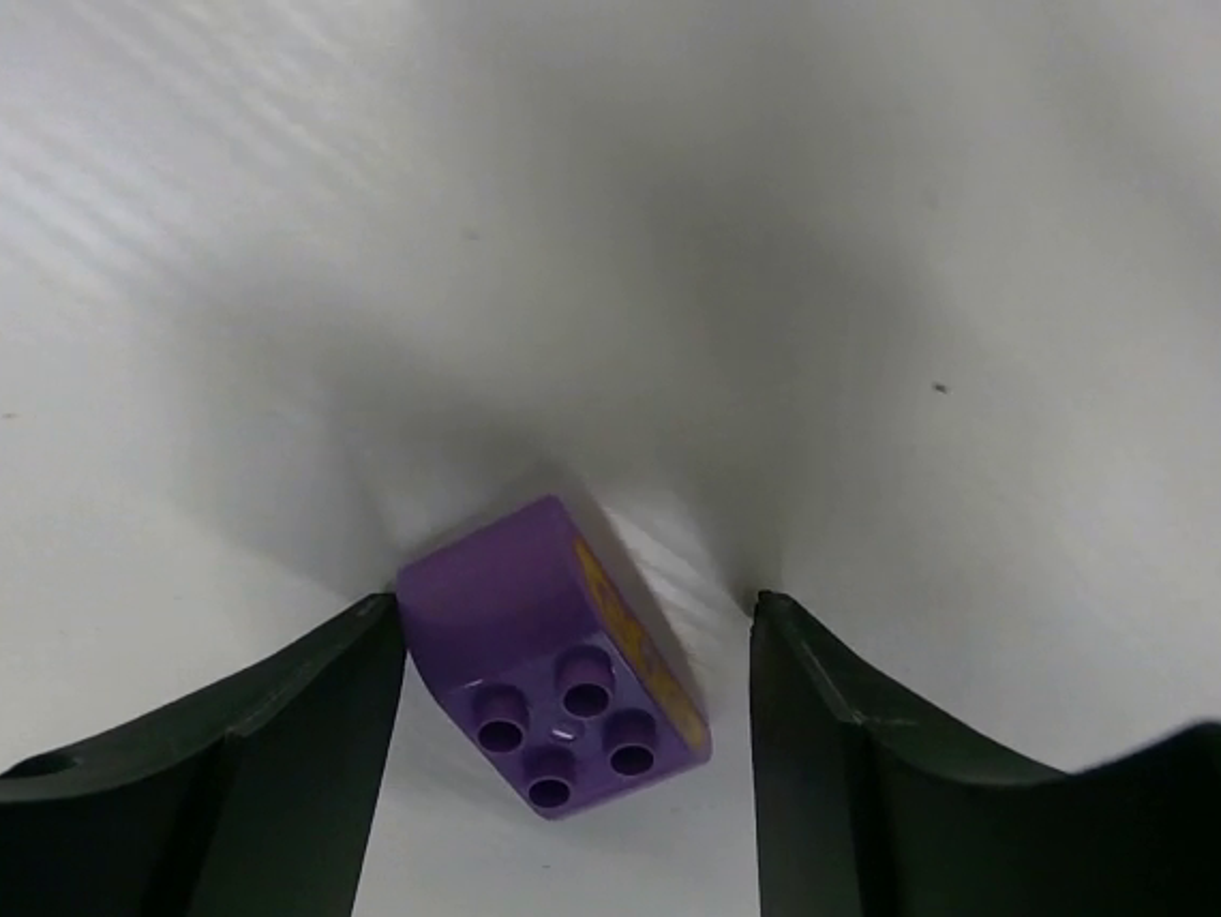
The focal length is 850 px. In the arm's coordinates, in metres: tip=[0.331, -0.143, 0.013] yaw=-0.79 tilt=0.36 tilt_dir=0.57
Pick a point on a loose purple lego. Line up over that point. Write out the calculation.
Loose purple lego: pixel (553, 675)
Going straight down, the gripper lands at: (550, 616)
Error right in the picture ≈ -0.001 m
Error up in the picture ≈ 0.001 m
Picture right, in the arm's axes = (cos(yaw), sin(yaw)) = (cos(-0.79), sin(-0.79)) = (0.704, -0.710)
Picture up, in the arm's axes = (-sin(yaw), cos(yaw)) = (0.710, 0.704)
Move = error right × picture right + error up × picture up = -0.001 × (0.704, -0.710) + 0.001 × (0.710, 0.704) = (0.000, 0.001) m
Target = tip + move = (0.331, -0.143) + (0.000, 0.001) = (0.331, -0.142) m
Distance to move = √(0.000² + 0.001²) = 0.001 m
Lined up already (within 0.02 m)? 0.001 < 0.02, so yes
